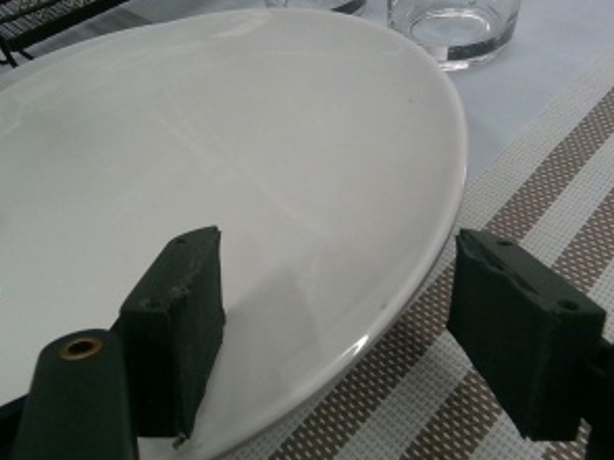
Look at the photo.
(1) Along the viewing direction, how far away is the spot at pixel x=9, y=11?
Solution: Roughly 0.245 m.
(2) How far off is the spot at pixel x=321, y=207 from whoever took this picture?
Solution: Roughly 0.148 m.
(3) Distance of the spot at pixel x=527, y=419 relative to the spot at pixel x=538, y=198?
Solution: Roughly 0.099 m.
